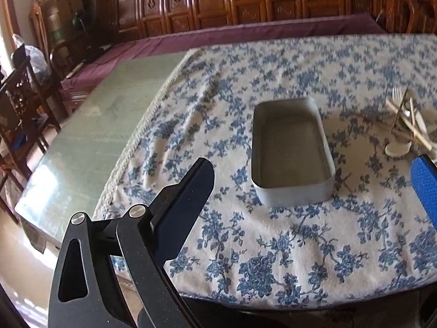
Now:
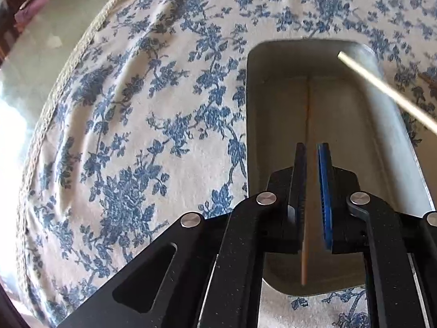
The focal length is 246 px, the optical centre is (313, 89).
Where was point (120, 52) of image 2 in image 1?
[182, 112]
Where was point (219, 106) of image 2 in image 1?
[242, 135]
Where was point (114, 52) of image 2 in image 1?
[178, 112]
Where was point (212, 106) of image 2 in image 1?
[239, 135]
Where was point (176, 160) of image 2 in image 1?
[220, 159]
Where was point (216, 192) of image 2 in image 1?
[239, 169]
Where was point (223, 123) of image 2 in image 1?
[244, 142]
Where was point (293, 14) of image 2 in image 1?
[283, 87]
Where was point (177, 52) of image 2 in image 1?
[218, 112]
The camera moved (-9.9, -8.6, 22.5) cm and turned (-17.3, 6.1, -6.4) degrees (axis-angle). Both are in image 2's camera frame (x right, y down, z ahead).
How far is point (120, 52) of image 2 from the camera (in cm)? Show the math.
In image 1: (182, 112)
Lens distortion: too large to triangulate
Depth ~ 26.5 cm
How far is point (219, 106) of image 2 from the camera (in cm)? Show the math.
In image 1: (242, 135)
Lens distortion: too large to triangulate
Depth ~ 23.7 cm
